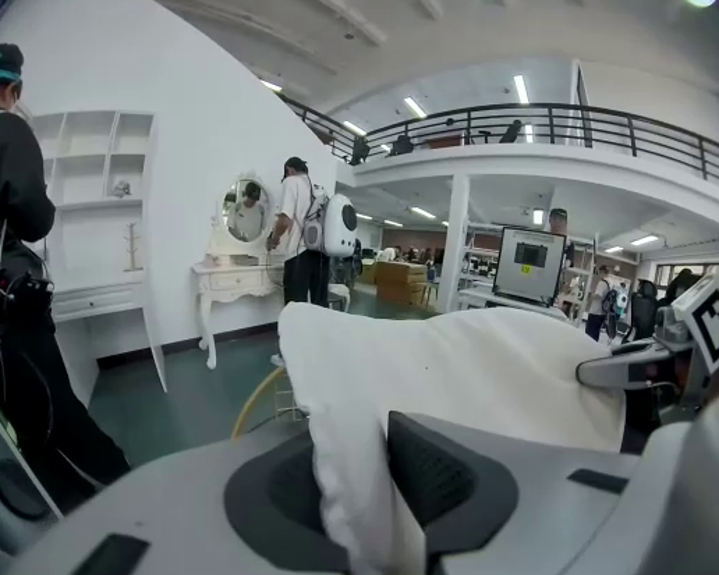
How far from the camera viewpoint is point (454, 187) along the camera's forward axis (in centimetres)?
295.9

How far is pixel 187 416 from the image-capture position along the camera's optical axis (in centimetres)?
88.0

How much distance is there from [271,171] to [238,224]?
0.61 metres

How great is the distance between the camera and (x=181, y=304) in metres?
1.49

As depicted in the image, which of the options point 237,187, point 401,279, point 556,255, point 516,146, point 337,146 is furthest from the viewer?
point 337,146

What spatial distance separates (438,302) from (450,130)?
2.98 m

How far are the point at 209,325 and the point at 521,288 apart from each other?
2181 millimetres

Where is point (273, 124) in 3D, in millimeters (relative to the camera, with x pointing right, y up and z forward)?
(-835, 1617, 1758)

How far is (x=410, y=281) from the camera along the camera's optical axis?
3769 millimetres

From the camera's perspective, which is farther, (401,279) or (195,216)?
(401,279)

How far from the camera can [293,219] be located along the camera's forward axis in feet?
4.51

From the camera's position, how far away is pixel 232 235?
169.8 centimetres

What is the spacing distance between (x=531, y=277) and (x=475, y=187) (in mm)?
3116

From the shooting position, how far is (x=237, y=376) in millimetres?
1330

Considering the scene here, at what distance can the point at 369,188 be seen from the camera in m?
4.55

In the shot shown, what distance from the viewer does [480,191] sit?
3.67 metres

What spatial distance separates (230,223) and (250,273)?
577 mm

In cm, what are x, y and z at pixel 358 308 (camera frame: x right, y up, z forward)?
(-1.1, -32.9, 330.3)

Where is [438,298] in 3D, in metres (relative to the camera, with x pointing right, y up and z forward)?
(1.257, -0.166, 3.247)

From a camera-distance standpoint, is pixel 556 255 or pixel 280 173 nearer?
pixel 556 255

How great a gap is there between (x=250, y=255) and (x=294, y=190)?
75.4cm

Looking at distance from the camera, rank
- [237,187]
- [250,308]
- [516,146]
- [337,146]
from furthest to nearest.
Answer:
1. [337,146]
2. [516,146]
3. [250,308]
4. [237,187]
